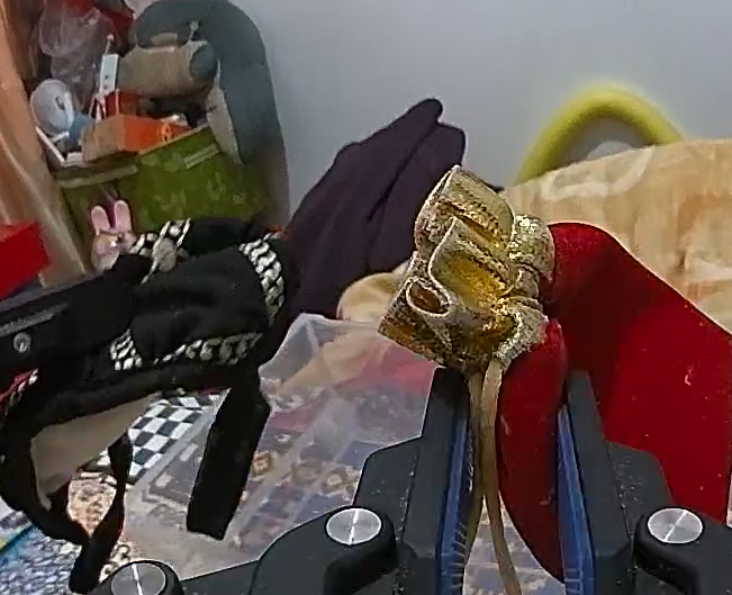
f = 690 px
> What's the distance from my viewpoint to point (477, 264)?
0.112 meters.
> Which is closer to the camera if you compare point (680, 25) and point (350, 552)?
Point (350, 552).
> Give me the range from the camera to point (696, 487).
0.131 meters.
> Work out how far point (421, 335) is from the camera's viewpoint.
0.114 meters.
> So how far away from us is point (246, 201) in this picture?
1.910 meters.
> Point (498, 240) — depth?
0.115 meters.
